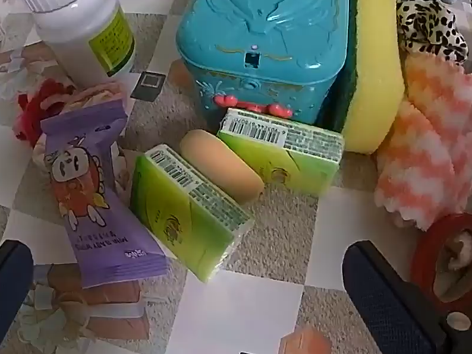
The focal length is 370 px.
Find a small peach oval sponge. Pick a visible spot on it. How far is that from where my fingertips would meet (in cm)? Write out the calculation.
Where the fingertips would meet: pixel (185, 234), depth ≈ 13.1 cm
Small peach oval sponge: pixel (203, 150), depth ≈ 18.0 cm
Ahead = object depth − fingertip depth = 18.0 − 13.1 = 4.9 cm
Right of the fingertips ≈ 0.8 cm
Down from the fingertips ≈ -2.9 cm
Distance = √(ahead² + right² + down²) = √(4.9² + 0.8² + (-2.9)²) = 5.7 cm
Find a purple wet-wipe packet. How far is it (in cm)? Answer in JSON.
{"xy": [113, 246], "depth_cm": 17.7}
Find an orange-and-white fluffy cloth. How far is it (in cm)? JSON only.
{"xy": [443, 134], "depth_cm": 15.2}
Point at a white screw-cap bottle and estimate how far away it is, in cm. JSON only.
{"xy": [76, 10], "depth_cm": 20.1}
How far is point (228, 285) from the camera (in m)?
0.191
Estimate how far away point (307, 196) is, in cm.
20.6
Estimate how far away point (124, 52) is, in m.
0.247
